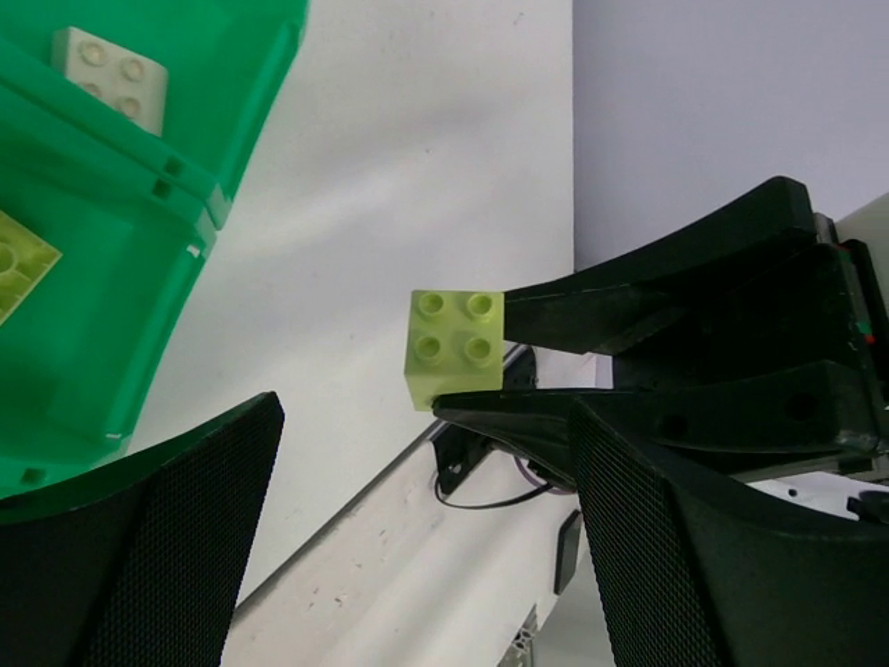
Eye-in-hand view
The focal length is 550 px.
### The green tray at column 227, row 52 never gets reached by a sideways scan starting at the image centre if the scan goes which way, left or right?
right

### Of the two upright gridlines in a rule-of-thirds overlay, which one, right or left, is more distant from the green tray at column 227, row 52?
right

